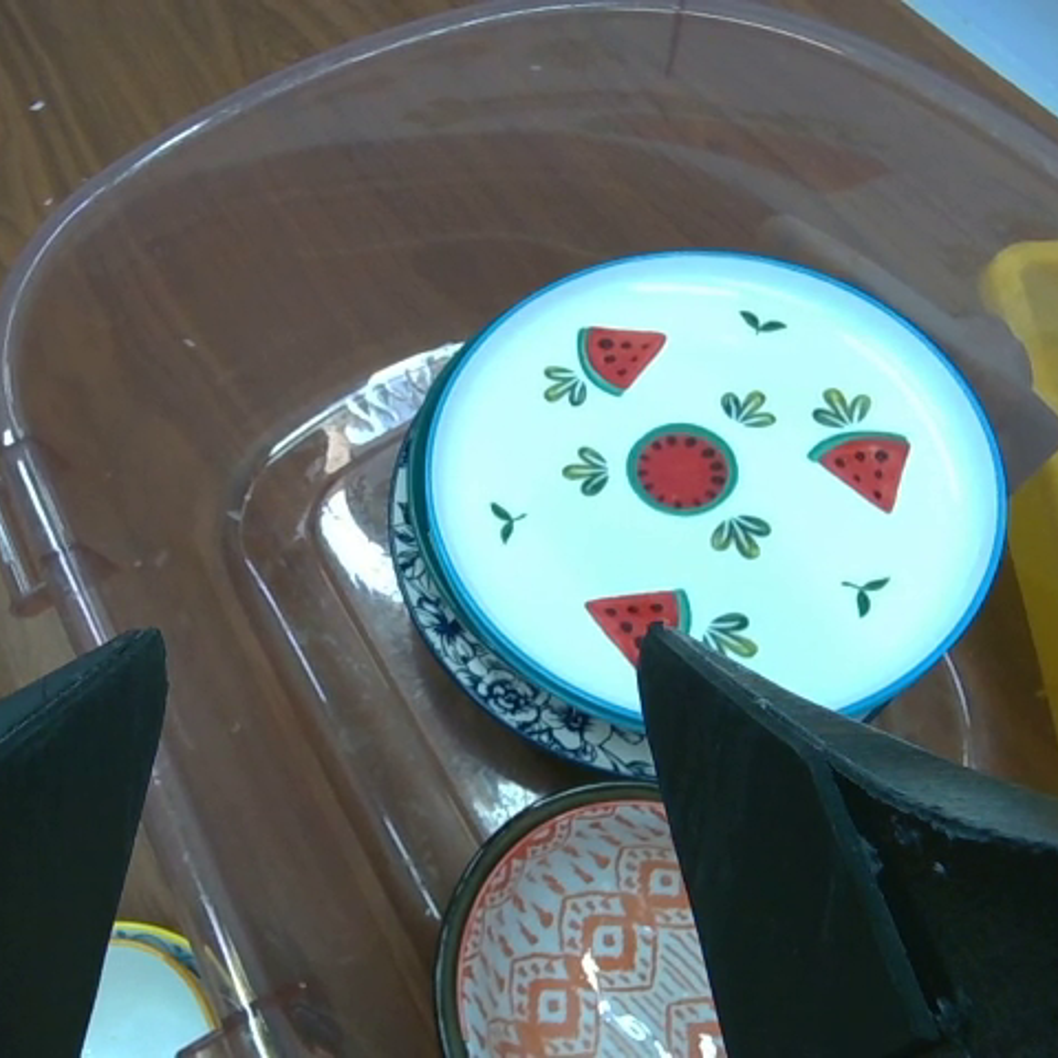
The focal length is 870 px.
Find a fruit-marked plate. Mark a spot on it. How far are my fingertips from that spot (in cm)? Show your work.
Where the fingertips would meet: at (399, 647), depth ≈ 14.9 cm
Fruit-marked plate: at (715, 446), depth ≈ 33.6 cm
Forward = object depth - fingertip depth = 33.6 - 14.9 = 18.7 cm
Right of the fingertips ≈ 12.1 cm
Down from the fingertips ≈ -5.5 cm
Straight-line distance = √(forward² + right² + down²) = √(18.7² + 12.1² + (-5.5)²) = 22.9 cm
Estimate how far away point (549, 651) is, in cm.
30.4
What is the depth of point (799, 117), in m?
0.316
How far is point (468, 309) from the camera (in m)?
0.454
